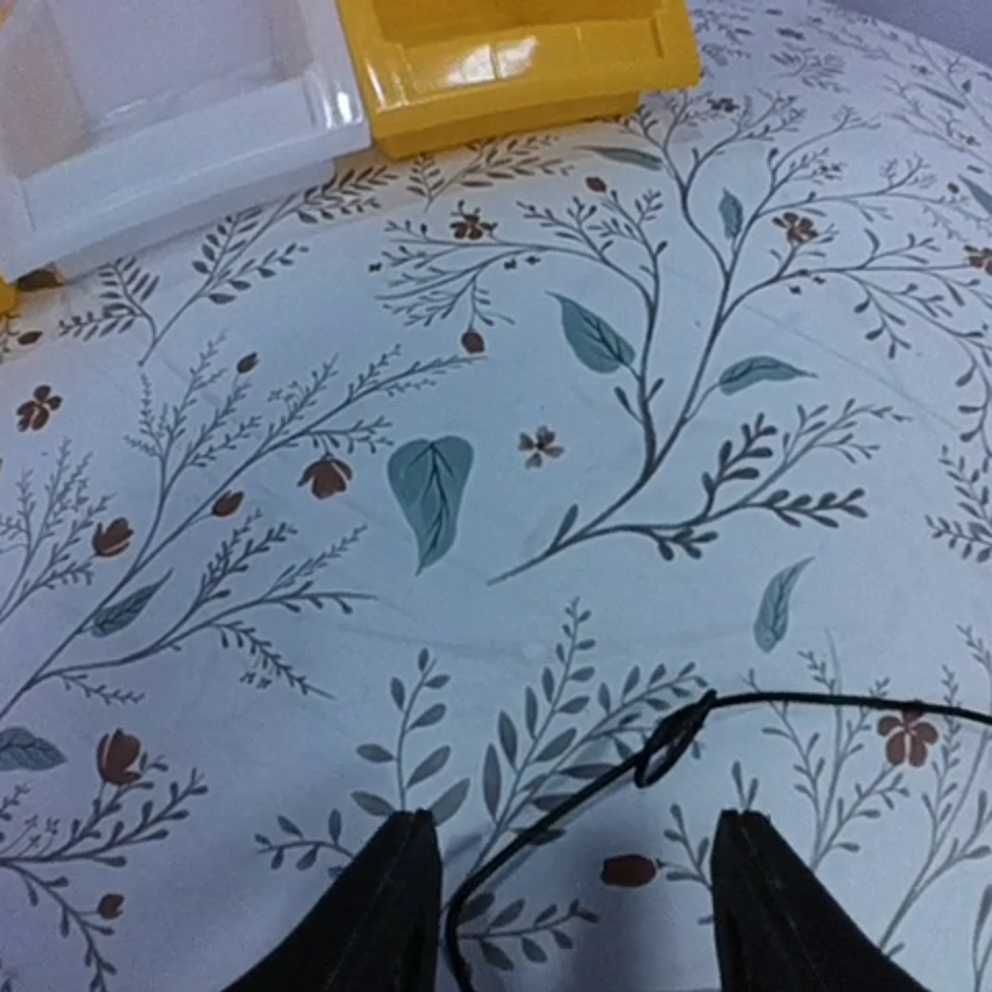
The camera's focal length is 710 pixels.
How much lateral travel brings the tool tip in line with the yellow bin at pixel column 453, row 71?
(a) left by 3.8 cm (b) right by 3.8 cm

(a)

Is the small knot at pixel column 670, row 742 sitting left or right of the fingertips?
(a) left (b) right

(b)

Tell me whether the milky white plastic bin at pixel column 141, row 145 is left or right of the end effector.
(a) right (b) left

(b)

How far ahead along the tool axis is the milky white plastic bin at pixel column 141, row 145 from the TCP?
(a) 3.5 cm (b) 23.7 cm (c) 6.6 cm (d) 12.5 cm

(d)

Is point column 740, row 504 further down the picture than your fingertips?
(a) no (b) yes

(a)

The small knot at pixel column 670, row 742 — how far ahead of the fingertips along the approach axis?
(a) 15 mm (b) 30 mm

(b)

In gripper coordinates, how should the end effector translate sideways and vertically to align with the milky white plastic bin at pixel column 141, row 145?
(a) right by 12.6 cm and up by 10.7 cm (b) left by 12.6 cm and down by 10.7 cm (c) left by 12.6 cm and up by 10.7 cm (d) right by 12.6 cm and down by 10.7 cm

(c)

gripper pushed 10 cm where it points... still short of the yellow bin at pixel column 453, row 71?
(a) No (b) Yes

(b)

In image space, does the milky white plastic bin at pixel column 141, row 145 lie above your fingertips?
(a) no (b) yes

(b)

